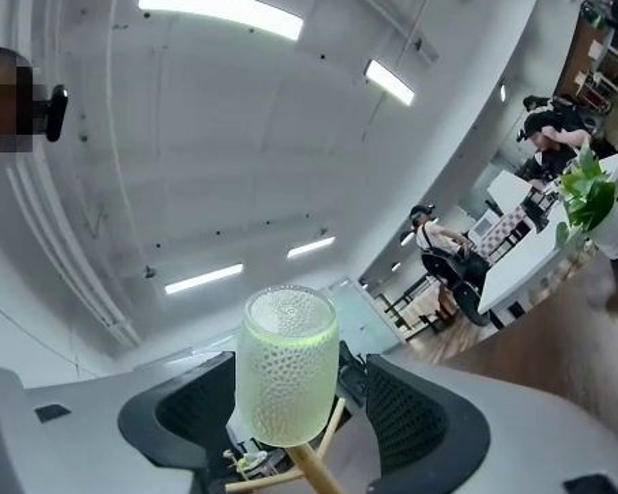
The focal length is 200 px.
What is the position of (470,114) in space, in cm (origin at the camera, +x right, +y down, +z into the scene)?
(295.3, -241.6, 285.3)

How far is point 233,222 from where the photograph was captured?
139.53 inches

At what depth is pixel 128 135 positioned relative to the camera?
1617mm

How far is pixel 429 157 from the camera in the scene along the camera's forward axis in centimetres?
362.8

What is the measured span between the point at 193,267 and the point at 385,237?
418.6 centimetres

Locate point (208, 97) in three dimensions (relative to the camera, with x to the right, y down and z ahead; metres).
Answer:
(-1.110, -1.701, 1.883)

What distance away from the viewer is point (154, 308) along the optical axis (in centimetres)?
310.8

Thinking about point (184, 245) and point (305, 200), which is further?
point (305, 200)

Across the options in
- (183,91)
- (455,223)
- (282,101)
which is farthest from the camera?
(455,223)

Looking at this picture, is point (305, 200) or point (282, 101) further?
point (305, 200)

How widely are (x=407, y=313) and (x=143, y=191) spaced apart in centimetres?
463.4

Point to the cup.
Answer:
(286,366)

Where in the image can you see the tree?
(326, 487)

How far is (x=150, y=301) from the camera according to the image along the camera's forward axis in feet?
10.30

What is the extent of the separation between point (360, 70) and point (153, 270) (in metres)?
4.04

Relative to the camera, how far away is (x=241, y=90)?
2033 millimetres

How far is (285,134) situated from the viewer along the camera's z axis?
9.352 feet

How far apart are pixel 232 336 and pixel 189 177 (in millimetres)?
2737

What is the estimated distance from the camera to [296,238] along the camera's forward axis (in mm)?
4867
